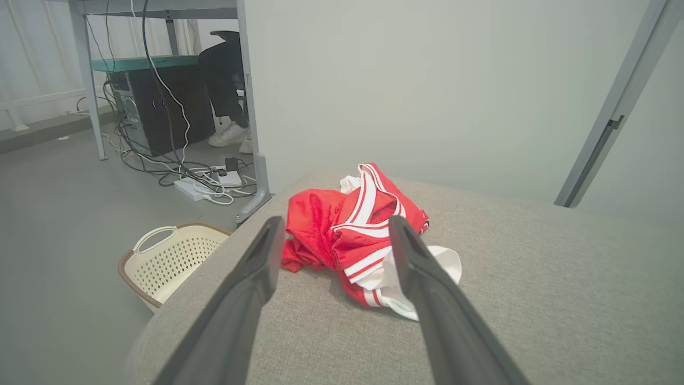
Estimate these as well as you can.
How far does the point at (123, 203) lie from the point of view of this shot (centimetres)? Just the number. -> 119.1
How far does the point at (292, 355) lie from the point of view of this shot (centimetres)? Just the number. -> 23.9
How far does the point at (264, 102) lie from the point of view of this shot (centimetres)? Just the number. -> 88.9
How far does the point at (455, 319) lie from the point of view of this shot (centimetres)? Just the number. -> 6.3
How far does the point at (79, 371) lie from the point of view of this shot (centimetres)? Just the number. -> 59.4
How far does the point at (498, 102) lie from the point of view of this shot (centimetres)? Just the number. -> 68.3
